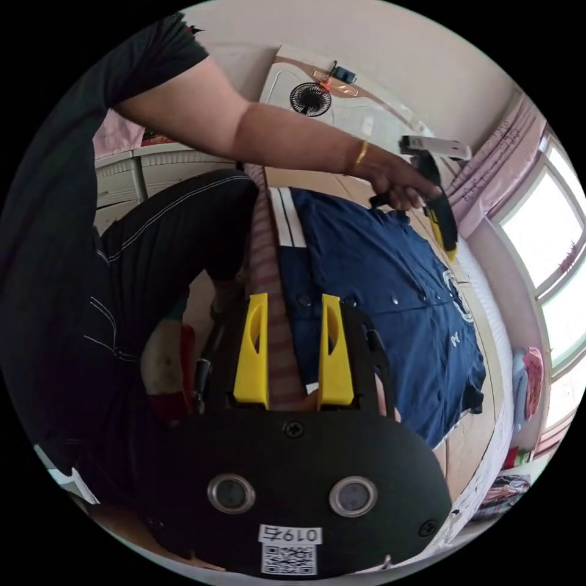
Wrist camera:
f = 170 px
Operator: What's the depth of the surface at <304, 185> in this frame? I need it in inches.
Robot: 17.3 inches.
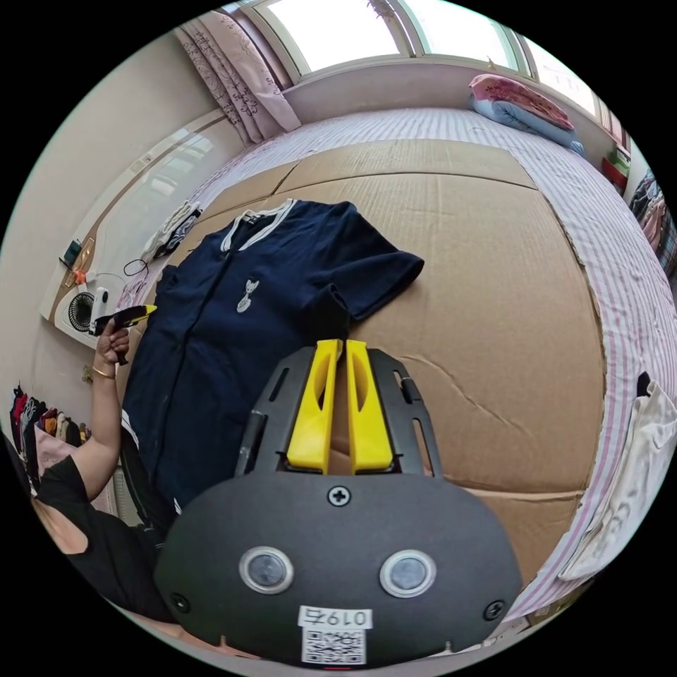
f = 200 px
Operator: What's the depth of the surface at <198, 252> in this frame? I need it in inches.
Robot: 21.3 inches.
